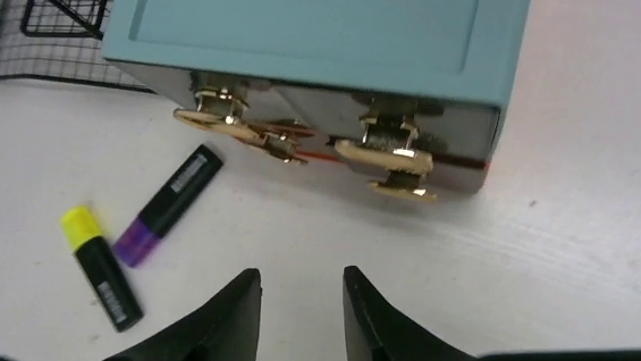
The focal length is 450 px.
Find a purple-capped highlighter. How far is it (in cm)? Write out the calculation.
Pixel: (183, 187)
Endpoints: (121, 260), (212, 153)
Apparent size = sqrt((212 - 121)^2 + (260 - 153)^2) = 140 px
True size: about 10.4 cm
Depth = focal length * true size / apparent size = 450 * 10.4 / 140 = 33.4 cm
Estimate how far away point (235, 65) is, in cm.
16.7
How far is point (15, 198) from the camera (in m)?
0.39
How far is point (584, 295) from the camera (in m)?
0.25
